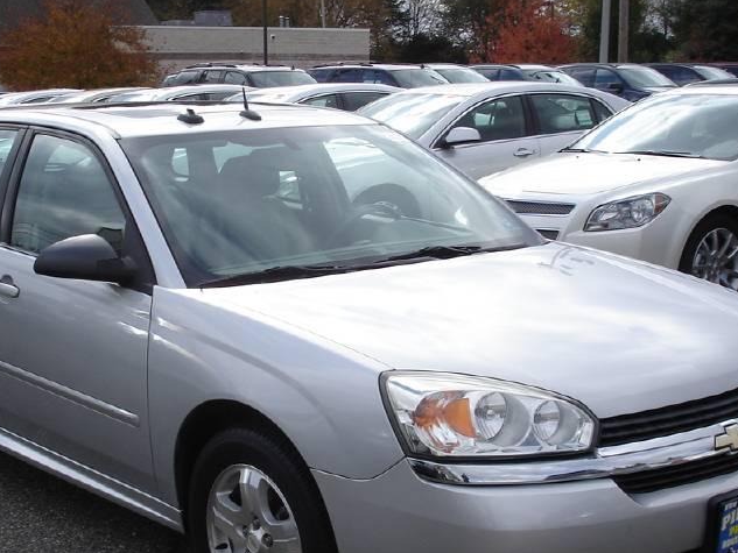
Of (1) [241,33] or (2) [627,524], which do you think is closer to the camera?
(2) [627,524]

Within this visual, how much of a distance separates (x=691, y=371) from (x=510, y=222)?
1.49 m

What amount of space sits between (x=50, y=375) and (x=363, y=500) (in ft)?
5.28

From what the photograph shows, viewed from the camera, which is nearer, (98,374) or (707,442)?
(707,442)

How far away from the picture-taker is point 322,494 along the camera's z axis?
131 inches

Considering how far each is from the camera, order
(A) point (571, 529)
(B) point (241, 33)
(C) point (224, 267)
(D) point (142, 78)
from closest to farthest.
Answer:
(A) point (571, 529) → (C) point (224, 267) → (D) point (142, 78) → (B) point (241, 33)

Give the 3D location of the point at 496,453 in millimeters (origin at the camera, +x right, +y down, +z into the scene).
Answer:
(318, 444, 3185)

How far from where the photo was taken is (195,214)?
4232 millimetres

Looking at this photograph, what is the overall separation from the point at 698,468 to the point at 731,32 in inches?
1876

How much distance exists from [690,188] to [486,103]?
3918 millimetres

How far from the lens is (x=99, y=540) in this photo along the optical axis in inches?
179

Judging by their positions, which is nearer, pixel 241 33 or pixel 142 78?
pixel 142 78

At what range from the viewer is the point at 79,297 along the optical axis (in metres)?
4.26

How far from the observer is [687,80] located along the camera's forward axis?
29792mm

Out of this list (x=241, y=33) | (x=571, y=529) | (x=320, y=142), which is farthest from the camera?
(x=241, y=33)

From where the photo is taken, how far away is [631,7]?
55.1m

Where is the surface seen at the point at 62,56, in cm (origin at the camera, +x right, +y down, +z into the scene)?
(-822, -591, 3383)

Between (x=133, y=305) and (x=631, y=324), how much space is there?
5.06 feet

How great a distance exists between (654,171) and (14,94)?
55.4 feet

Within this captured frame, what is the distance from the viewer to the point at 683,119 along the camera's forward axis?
31.1 feet

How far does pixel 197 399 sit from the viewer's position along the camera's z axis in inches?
145

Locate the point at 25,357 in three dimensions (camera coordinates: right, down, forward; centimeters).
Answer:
(-125, 29, 451)

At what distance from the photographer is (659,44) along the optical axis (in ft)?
181
